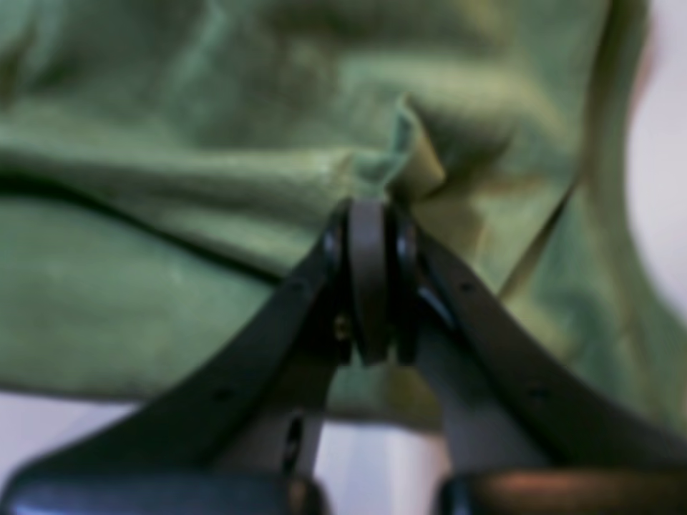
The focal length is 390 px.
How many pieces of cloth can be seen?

There appears to be one piece of cloth.

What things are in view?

A green cloth, a dark gripper and a pale surface are in view.

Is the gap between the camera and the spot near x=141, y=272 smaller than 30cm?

Yes

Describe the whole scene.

A dark gripper reaches in from the bottom of the picture and its tips meet at a raised fold of green fabric. The fabric is rumpled and layered, and it lies on a pale surface. The picture is rather blurry.

